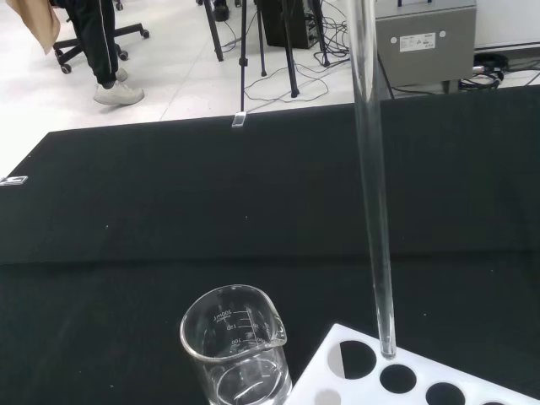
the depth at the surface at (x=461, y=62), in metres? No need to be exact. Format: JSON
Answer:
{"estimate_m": 2.13}
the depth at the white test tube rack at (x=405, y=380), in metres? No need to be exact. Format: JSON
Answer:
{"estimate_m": 0.31}
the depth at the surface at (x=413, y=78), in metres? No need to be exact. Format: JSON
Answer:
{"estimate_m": 2.21}
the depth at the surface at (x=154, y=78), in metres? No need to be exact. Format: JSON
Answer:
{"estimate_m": 2.99}
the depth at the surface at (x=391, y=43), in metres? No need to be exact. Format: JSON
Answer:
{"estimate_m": 2.12}
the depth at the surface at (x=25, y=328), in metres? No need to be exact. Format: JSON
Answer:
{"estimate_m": 0.52}
